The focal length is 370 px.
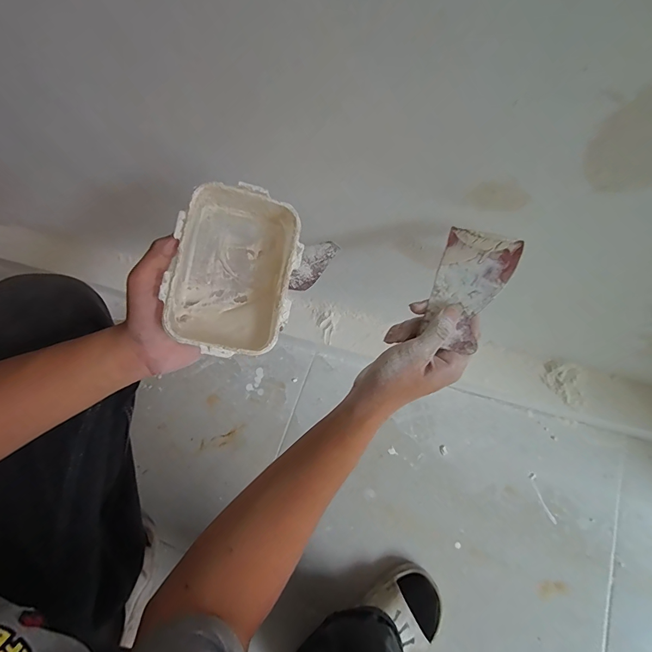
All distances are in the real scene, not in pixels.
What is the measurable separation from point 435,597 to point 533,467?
286 mm

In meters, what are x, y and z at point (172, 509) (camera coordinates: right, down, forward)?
(-0.281, 0.336, 0.683)

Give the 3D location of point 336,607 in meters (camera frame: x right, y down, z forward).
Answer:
(0.016, 0.448, 0.593)

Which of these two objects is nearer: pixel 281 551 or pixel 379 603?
pixel 281 551

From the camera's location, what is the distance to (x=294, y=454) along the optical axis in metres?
0.37

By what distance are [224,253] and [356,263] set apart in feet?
1.24

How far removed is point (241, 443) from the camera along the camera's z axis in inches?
28.46

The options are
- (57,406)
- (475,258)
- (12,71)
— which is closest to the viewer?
(57,406)

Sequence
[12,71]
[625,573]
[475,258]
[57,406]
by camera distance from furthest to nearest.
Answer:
[625,573] > [12,71] > [475,258] > [57,406]

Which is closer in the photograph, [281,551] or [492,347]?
[281,551]

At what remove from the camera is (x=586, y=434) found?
69.0 centimetres

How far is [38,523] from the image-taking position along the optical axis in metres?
0.35

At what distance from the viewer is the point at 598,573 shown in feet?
2.03

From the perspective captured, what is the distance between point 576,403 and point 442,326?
47.0cm

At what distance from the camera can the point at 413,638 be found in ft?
1.81

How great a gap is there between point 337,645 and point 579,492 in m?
0.49

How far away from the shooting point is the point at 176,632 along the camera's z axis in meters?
0.28

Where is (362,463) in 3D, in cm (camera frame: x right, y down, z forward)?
(6.8, 25.8, 70.1)

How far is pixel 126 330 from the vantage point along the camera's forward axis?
32.3 cm

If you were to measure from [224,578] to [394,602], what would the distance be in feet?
1.24

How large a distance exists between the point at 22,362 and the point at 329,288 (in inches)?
19.46

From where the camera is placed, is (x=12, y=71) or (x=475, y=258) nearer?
(x=475, y=258)

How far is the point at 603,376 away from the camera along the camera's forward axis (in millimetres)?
656
